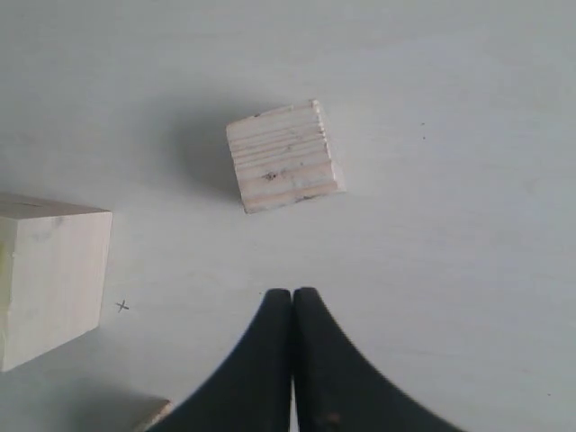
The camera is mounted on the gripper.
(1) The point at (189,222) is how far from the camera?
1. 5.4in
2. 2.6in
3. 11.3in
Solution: 3. 11.3in
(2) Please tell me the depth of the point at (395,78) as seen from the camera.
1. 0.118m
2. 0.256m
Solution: 2. 0.256m
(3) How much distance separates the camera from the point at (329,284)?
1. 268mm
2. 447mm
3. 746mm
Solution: 1. 268mm
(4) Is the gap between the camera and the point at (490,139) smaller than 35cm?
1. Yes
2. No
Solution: 1. Yes
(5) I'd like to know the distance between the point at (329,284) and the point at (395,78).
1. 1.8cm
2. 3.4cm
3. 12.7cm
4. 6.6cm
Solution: 3. 12.7cm
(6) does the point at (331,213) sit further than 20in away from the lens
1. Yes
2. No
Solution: 2. No
